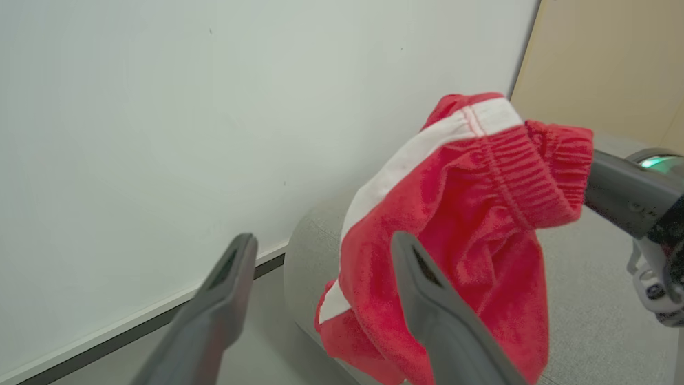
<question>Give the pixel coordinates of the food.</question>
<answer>no food in view</answer>
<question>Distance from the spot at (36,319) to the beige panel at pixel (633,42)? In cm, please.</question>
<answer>189.2 cm</answer>
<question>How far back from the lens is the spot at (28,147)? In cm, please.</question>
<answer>45.1 cm</answer>
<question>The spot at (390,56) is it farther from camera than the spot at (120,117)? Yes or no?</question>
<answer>yes</answer>
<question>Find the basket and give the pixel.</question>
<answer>not found</answer>
